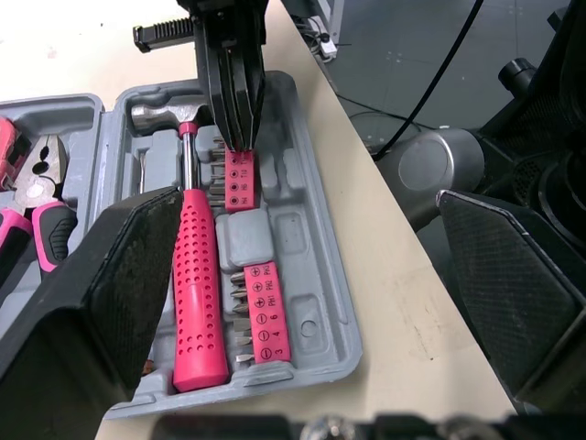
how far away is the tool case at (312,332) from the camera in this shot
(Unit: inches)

7 in

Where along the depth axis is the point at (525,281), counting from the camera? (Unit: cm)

7 cm

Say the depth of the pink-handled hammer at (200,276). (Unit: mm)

174 mm

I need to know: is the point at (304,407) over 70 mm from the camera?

yes

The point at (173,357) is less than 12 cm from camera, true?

no

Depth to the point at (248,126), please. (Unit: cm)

20 cm

